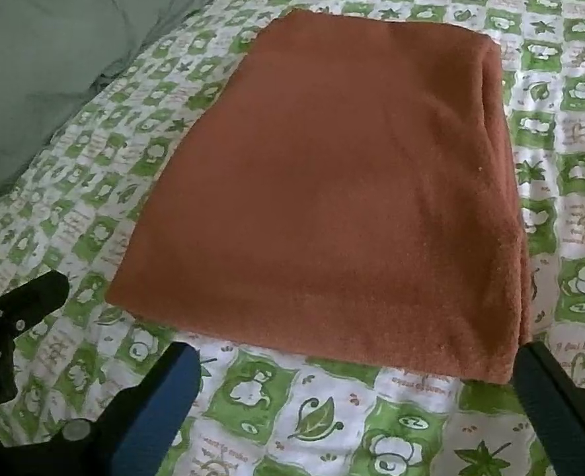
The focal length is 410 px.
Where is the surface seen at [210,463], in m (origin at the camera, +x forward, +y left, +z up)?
(0.184, 0.046, -0.115)

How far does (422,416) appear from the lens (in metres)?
0.176

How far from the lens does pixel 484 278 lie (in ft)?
0.570

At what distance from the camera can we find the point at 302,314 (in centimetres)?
19.3

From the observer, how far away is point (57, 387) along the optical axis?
0.239 m

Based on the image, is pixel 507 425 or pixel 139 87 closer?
pixel 507 425

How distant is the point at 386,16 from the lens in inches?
15.00

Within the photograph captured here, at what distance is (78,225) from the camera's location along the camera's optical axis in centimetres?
34.7

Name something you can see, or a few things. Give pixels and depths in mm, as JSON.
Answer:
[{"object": "rust-brown cloth", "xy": [353, 200], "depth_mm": 219}, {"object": "grey-green pillow", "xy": [49, 48], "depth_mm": 439}]

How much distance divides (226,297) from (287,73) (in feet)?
0.626

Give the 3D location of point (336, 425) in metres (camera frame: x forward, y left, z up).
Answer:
(0.183, -0.019, -0.091)

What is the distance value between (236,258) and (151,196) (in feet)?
0.290

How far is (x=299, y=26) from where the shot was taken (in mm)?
362

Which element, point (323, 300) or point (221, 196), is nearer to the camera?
point (323, 300)

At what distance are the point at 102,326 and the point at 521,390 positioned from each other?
257 millimetres

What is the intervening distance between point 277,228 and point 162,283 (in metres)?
0.076

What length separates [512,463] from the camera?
0.139 meters

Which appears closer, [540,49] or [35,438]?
[35,438]
